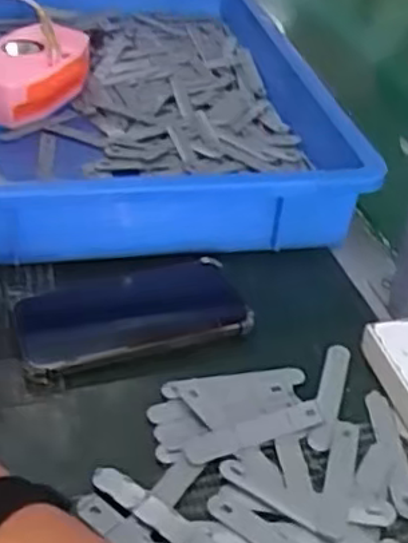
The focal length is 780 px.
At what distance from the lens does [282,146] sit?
742 millimetres

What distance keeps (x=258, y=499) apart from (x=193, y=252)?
0.773ft

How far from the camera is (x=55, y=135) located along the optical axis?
30.13 inches

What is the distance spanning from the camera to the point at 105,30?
951 millimetres

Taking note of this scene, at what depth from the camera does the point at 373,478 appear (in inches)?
17.97

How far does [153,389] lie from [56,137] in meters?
0.345

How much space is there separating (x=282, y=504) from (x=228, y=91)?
20.27 inches

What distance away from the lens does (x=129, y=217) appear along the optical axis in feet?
1.921

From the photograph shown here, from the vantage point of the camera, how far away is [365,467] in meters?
0.466

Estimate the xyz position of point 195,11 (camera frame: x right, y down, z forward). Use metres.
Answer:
(-0.010, -0.344, 1.006)

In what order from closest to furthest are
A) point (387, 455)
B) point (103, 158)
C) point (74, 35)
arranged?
1. point (387, 455)
2. point (103, 158)
3. point (74, 35)

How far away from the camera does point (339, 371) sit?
1.747 feet

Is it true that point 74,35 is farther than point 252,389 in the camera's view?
Yes

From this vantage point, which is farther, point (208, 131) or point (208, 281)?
point (208, 131)

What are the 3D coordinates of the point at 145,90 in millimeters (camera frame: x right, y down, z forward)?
(-65, -199, 841)

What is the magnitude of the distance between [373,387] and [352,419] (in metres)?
0.038

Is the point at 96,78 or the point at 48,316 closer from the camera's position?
the point at 48,316

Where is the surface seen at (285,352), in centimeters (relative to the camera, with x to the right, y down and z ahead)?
(5.6, 5.5, 54.3)

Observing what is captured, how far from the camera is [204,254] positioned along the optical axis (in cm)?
62.7

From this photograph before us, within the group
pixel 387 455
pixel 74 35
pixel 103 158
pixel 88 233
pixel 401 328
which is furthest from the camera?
pixel 74 35

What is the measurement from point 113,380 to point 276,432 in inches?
4.49

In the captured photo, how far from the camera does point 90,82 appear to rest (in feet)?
2.818

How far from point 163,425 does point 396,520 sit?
0.476 feet
